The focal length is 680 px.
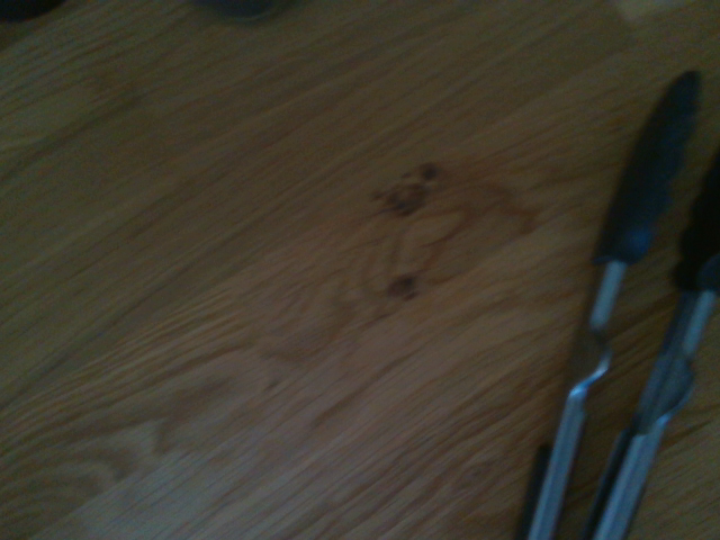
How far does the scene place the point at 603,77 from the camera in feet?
0.93

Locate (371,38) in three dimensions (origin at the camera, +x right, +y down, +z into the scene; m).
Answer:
(0.005, -0.099, 0.292)

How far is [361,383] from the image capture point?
0.27 meters

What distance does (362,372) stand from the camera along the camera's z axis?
26.6cm

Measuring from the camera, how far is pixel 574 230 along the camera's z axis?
272mm

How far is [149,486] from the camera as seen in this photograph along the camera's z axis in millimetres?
264

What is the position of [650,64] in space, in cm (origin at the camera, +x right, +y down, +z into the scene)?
(11.9, -8.5, 28.2)

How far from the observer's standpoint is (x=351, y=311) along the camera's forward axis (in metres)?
0.27

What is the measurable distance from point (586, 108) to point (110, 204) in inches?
7.86

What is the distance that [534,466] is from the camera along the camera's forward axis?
25.6 cm

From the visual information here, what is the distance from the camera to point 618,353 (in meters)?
0.26

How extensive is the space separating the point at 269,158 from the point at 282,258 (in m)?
0.04

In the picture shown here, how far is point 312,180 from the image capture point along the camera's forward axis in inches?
11.10

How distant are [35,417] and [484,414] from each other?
0.17m

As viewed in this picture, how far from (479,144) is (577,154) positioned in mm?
39

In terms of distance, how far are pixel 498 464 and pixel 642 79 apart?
166 mm

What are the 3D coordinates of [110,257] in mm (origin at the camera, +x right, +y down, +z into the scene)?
(-102, -6, 280)

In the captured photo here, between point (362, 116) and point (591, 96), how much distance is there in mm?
94
